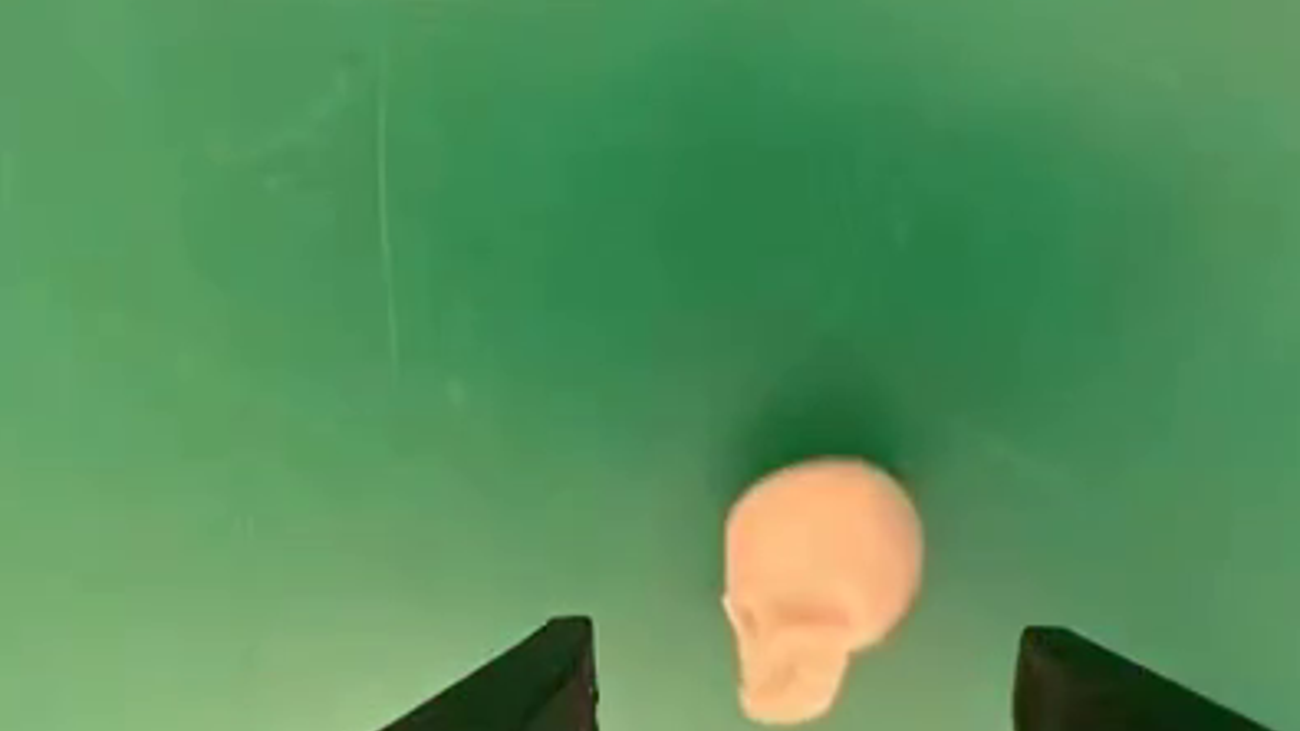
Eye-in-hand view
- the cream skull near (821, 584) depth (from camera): 116 mm.
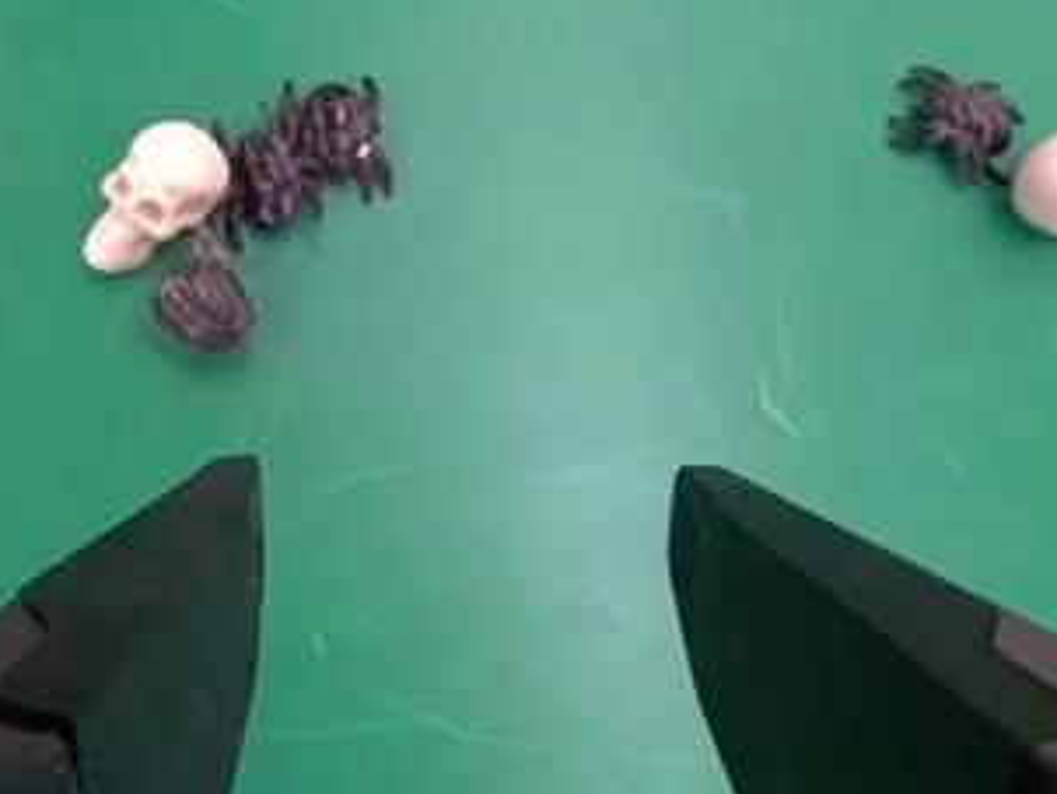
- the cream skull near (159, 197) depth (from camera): 229 mm.
